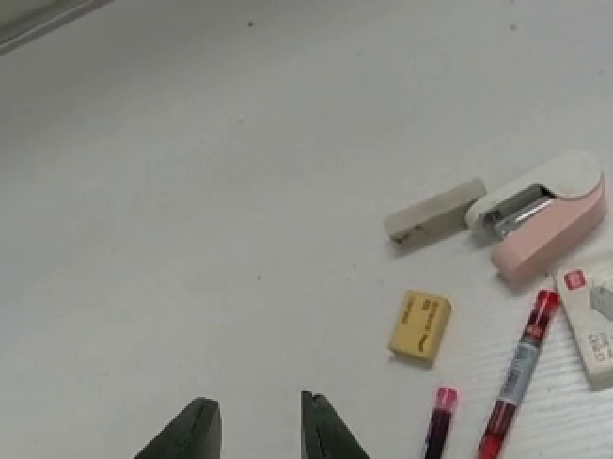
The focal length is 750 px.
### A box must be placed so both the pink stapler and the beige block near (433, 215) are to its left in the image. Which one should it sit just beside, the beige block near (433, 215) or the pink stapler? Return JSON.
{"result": "the pink stapler"}

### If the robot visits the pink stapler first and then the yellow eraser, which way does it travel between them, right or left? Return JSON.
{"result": "left"}

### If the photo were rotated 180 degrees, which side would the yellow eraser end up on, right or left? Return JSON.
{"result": "left"}

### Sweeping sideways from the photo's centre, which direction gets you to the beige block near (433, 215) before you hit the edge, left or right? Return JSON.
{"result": "right"}

